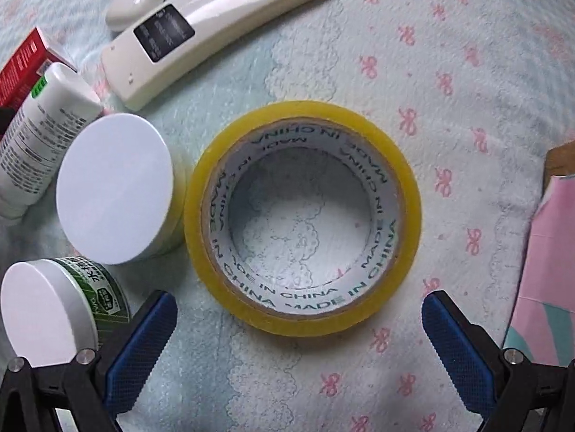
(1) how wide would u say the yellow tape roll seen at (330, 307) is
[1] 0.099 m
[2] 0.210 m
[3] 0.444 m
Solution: 1
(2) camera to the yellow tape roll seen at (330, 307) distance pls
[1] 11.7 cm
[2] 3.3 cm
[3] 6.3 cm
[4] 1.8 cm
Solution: 1
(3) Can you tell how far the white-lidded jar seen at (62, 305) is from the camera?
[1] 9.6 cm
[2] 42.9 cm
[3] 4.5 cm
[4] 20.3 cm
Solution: 1
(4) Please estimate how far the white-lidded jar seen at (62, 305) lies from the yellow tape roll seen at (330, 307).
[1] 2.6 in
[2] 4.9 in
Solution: 2
